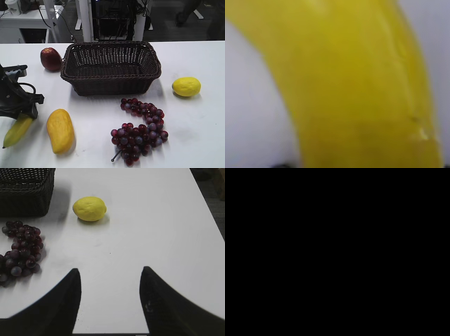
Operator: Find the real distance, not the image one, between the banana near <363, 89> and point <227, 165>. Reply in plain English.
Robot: The distance of the banana near <363, 89> from point <227, 165> is about 0.051 metres.
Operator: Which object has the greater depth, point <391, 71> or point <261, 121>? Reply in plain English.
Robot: Between point <391, 71> and point <261, 121>, the greater distance from the camera belongs to point <261, 121>.
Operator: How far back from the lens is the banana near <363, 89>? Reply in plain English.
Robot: From the lens, the banana near <363, 89> is about 0.098 metres away.
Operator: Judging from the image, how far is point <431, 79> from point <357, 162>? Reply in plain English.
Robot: The distance of point <431, 79> from point <357, 162> is about 0.033 metres.
